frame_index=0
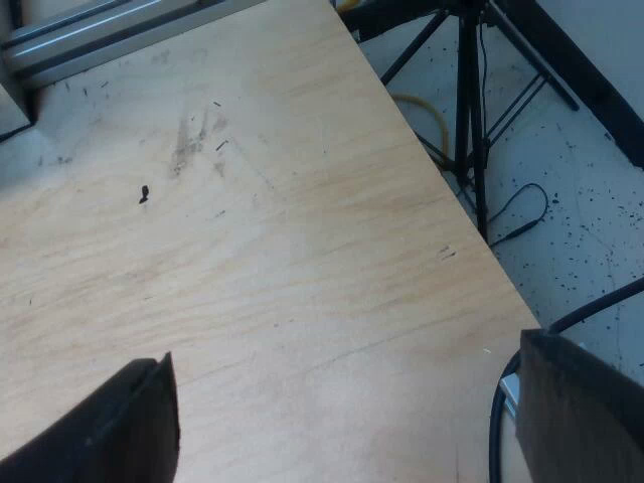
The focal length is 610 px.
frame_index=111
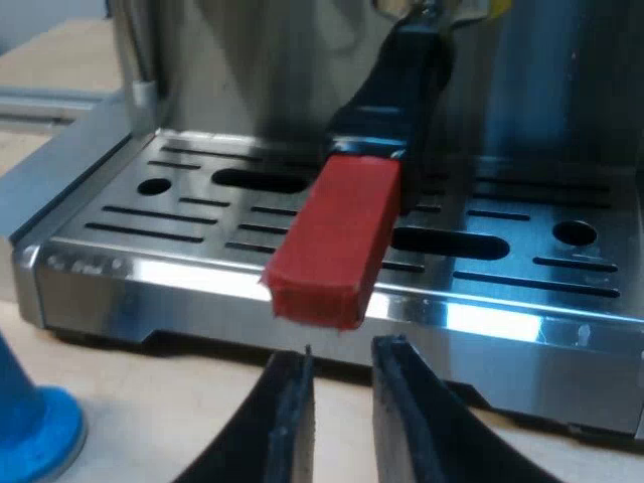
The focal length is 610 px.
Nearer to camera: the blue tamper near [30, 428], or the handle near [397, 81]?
the handle

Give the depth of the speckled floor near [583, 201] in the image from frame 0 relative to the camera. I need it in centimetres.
110.1 centimetres

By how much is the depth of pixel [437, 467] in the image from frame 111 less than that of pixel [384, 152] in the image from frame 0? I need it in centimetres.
29.2 centimetres

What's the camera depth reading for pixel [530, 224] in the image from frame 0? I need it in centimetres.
109.3 centimetres

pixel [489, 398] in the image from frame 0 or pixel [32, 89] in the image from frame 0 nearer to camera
pixel [489, 398] in the image from frame 0

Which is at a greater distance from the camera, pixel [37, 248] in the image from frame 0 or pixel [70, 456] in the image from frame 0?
pixel [37, 248] in the image from frame 0

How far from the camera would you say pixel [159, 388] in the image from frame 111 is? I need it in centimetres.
30.4 centimetres

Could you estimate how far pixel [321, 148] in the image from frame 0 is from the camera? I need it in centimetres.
37.2 centimetres

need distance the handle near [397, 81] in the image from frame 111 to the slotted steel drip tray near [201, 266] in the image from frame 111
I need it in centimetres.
14.5 centimetres

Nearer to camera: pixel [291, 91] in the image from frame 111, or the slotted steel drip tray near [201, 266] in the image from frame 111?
the slotted steel drip tray near [201, 266] in the image from frame 111

